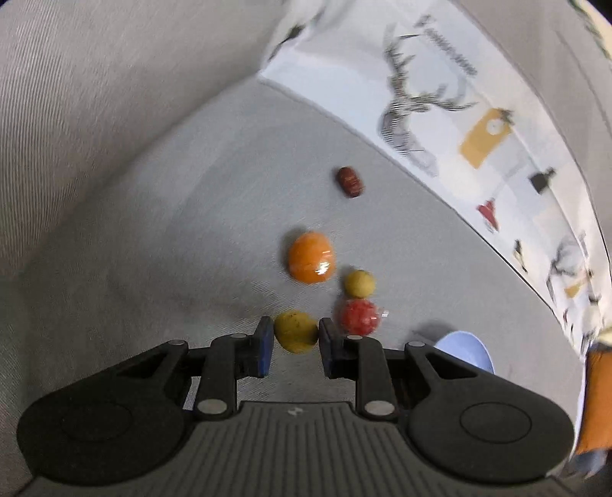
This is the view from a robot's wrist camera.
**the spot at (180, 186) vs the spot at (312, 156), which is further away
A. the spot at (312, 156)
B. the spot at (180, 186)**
A

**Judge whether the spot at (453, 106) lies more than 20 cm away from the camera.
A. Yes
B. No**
A

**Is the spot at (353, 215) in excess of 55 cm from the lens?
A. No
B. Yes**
A

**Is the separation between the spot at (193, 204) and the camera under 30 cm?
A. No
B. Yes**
B

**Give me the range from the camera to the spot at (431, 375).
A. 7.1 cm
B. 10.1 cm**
A

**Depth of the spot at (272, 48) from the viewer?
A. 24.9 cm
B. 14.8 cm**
A

